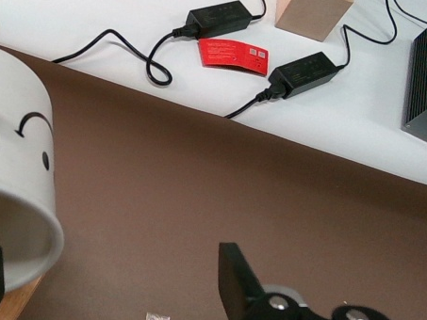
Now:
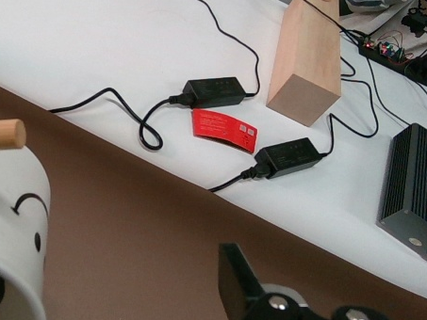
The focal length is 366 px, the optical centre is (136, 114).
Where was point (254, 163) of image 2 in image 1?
[268, 84]
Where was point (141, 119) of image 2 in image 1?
[147, 56]
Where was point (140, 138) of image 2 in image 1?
[149, 76]
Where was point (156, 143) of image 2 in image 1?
[165, 78]
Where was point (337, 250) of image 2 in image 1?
[363, 159]
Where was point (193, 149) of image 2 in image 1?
[204, 79]
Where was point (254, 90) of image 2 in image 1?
[261, 12]
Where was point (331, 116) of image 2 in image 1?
[345, 27]
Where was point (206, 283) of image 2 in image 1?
[233, 205]
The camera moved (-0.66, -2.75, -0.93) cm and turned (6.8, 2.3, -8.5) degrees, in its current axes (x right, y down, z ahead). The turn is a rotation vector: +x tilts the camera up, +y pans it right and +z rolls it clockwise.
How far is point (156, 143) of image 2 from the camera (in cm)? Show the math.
Same point in image 1: (165, 78)
Lens distortion: small
Without the rotation = (165, 78) rotated by (-6.8, -2.3, 8.5) degrees = (152, 125)
Shift in y = 125 − 143 = -18 px
Pixels from centre = 125 − 114 = 11 px
Depth = (focal length × move down − pixels from centre × move ahead) ÷ shift = (366 × (-2.75) − 11 × (-0.93)) ÷ (-18) = (-1006.5 − (-10.23)) ÷ (-18) = -996.27 ÷ (-18) = 55.3 cm
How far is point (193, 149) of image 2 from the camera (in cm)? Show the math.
Same point in image 1: (204, 79)
Lens distortion: small
Without the rotation = (204, 79) rotated by (-6.8, -2.3, 8.5) degrees = (190, 132)
Shift in y = 132 − 149 = -17 px
Pixels from centre = 132 − 114 = 18 px
Depth = (focal length × move down − pixels from centre × move ahead) ÷ shift = (366 × (-2.75) − 18 × (-0.93)) ÷ (-17) = (-1006.5 − (-16.74)) ÷ (-17) = -989.76 ÷ (-17) = 58.2 cm
